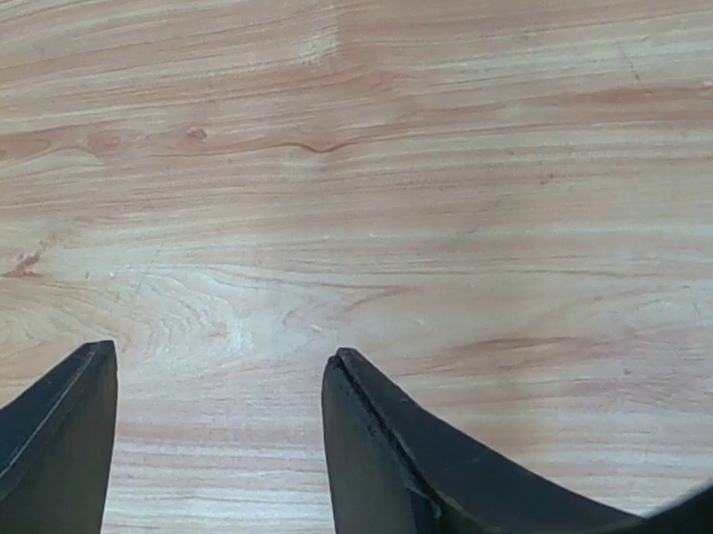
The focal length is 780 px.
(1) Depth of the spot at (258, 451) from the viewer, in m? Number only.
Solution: 0.335
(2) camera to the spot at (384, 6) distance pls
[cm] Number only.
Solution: 33.6
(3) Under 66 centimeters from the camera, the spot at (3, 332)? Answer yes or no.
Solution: yes
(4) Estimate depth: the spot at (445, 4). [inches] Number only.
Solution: 13.0
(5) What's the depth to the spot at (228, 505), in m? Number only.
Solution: 0.337
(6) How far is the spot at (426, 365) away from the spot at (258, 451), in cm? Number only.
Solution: 8.1
